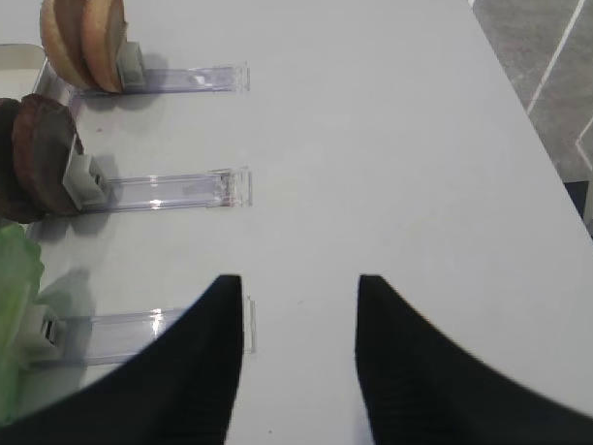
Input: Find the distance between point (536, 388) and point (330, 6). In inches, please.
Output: 18.6
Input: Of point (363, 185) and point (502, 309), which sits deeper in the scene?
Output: point (363, 185)
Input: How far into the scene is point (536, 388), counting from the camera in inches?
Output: 12.3
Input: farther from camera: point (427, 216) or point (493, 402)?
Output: point (427, 216)
